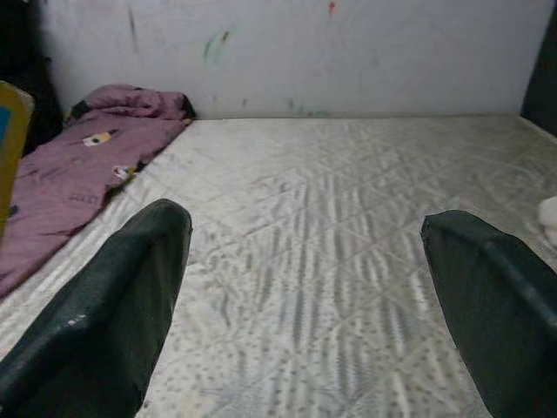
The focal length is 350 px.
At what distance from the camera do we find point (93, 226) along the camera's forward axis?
2.688 ft

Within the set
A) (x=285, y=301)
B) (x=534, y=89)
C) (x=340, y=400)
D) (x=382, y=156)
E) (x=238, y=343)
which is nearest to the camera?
(x=340, y=400)

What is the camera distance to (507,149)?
106.7 cm

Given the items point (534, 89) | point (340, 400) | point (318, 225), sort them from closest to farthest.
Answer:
point (340, 400)
point (318, 225)
point (534, 89)

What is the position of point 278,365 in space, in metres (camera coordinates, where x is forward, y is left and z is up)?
(0.495, -0.001, -0.222)

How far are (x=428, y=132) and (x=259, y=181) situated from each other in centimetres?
64.2

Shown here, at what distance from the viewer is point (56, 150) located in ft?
3.83

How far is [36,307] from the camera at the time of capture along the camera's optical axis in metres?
0.62

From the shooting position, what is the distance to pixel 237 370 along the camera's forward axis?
1.616 feet

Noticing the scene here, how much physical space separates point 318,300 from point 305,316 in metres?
0.04

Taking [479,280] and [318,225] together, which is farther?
[318,225]

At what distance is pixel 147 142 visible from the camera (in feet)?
3.83

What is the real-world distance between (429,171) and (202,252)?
646 mm

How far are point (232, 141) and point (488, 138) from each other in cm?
84.0

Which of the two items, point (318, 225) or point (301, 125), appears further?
point (301, 125)

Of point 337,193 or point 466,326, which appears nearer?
point 466,326

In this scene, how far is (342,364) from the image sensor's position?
1.615ft

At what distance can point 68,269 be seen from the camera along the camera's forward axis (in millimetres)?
703

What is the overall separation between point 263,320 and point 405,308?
0.23 metres

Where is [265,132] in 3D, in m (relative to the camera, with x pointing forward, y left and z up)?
(1.272, 0.048, 0.264)

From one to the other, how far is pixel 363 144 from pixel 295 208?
1.459 feet

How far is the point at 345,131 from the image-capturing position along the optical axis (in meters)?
1.25

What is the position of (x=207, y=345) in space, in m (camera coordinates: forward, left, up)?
(0.530, 0.106, -0.208)
